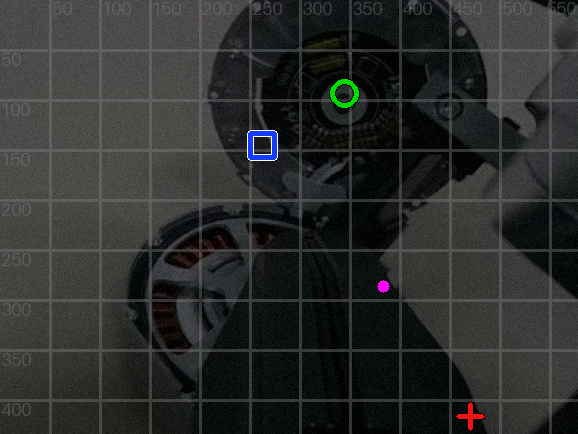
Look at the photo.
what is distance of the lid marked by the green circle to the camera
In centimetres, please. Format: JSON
{"result_cm": 17.6}
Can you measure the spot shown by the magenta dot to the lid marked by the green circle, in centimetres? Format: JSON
{"result_cm": 11.2}
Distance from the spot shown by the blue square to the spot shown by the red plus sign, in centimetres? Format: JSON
{"result_cm": 13.7}
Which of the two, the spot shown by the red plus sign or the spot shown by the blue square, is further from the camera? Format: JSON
{"result": "spot shown by the blue square"}
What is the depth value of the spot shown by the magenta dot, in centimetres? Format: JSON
{"result_cm": 7.5}
